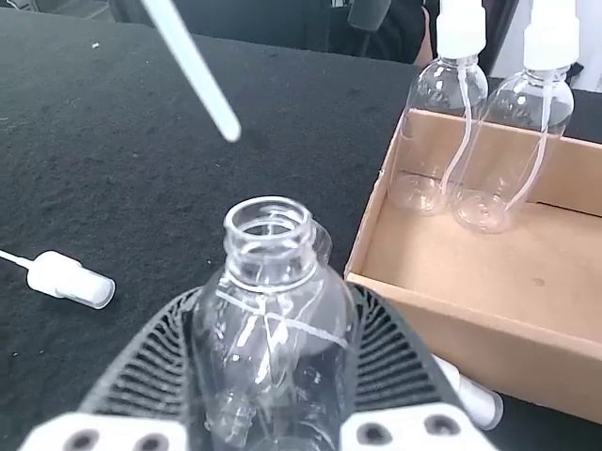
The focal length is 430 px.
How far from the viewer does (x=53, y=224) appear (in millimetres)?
294

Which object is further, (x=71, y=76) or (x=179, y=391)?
(x=71, y=76)

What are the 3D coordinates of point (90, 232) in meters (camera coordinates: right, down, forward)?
(-0.137, 0.007, 0.287)

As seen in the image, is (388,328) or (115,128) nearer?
(388,328)

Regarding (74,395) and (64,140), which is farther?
(64,140)

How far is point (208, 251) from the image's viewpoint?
276mm

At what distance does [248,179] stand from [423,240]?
13.3 centimetres

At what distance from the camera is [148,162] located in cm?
33.0

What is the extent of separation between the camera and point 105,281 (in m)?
0.24

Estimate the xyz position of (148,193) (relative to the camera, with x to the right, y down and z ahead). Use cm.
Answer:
(-10.6, -2.1, 31.0)

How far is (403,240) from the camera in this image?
0.882 ft

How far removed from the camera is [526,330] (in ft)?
0.58

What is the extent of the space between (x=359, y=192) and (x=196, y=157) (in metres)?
0.13

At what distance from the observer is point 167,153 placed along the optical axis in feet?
1.10

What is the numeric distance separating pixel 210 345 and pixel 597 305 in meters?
0.23

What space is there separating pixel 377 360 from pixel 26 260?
0.26 metres

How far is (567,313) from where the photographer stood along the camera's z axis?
23.3 cm
